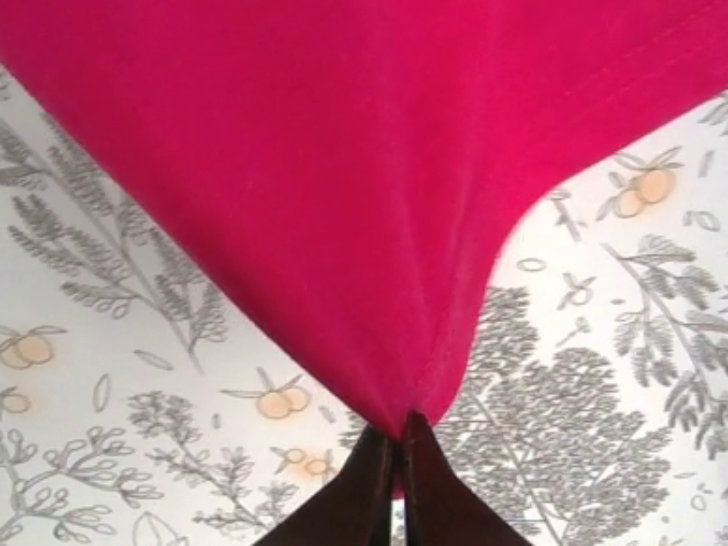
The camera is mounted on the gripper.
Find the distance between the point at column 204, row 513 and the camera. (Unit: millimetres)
Maybe 236 millimetres.
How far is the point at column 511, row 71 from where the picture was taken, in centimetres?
The depth is 16.8 centimetres.
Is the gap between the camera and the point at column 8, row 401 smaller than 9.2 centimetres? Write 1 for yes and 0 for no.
0
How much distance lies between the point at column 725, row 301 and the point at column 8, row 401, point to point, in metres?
Straight line: 0.207 metres.
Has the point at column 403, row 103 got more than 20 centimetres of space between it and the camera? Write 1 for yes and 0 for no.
0
